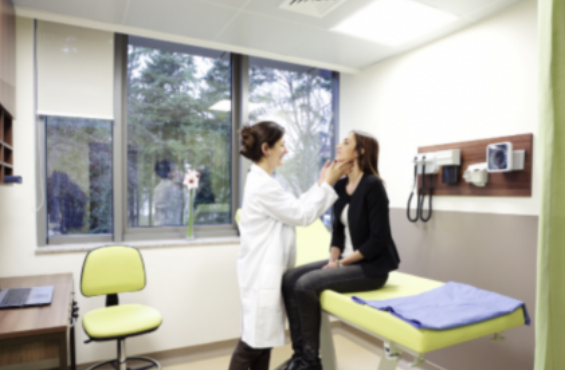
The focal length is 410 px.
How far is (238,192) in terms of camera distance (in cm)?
364

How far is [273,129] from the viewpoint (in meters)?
2.33

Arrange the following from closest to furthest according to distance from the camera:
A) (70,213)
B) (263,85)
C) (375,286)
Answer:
(375,286), (70,213), (263,85)

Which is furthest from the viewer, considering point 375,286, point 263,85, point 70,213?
point 263,85

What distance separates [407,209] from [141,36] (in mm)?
2451

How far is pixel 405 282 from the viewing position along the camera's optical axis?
2.25 metres

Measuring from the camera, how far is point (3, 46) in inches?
90.2

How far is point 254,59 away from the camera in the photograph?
3.80 meters

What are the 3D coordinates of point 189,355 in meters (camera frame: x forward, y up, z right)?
(3.18, -1.35, -0.72)

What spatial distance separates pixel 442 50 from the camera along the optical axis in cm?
298

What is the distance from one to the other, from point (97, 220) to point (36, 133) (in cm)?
73

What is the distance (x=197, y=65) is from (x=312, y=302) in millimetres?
2400

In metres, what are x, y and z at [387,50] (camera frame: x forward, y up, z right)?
(3.29, 1.07, 0.84)

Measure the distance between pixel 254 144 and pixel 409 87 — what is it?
1.61 metres

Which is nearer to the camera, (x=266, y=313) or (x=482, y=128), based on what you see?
(x=266, y=313)

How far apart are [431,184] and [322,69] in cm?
174

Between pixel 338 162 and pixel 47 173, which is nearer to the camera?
pixel 338 162

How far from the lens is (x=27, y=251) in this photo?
2838 mm

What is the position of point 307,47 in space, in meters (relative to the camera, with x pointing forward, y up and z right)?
(3.31, 1.09, 0.21)

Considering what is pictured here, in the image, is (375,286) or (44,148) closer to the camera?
(375,286)

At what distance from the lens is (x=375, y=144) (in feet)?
7.35

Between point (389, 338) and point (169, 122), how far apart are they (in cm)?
255

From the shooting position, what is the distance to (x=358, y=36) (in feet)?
9.96
